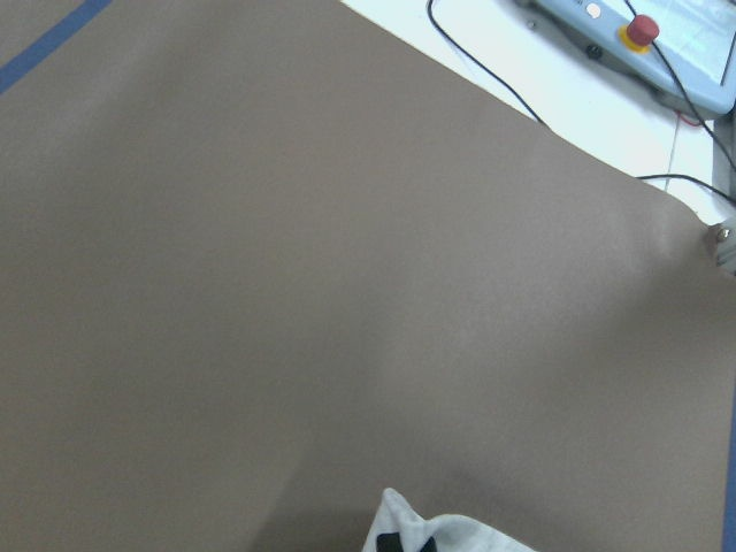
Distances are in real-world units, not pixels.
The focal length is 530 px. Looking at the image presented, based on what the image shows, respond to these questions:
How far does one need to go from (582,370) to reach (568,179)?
0.387 ft

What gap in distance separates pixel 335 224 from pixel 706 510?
226 mm

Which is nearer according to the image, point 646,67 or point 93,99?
point 93,99

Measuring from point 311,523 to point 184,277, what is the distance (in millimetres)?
111

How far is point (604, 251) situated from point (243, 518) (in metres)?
0.235

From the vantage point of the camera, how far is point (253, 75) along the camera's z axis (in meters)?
0.281

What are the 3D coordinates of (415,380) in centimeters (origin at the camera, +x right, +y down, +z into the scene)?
(2.1, 4.5, 23.9)

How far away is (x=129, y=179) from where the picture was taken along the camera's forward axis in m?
0.236

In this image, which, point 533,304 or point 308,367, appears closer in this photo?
point 308,367

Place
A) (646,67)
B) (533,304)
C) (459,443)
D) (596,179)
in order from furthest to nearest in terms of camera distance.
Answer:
1. (646,67)
2. (596,179)
3. (533,304)
4. (459,443)

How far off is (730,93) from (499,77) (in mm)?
254

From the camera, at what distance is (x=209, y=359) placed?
0.709ft

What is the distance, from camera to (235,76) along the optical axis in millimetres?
277

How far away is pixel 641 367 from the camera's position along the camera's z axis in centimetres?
28.0

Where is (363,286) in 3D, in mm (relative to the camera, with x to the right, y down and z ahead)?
(-2, 4, 251)

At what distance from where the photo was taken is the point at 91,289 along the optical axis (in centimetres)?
21.3

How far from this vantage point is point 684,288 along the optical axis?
0.312m

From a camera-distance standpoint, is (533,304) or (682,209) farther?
(682,209)

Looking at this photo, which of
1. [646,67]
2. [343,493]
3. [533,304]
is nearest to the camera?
[343,493]

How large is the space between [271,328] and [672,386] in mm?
210

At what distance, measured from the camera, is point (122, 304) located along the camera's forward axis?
21.4 cm

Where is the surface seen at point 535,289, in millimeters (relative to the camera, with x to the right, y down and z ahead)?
(87, 5, 280)

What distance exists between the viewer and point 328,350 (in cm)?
23.3
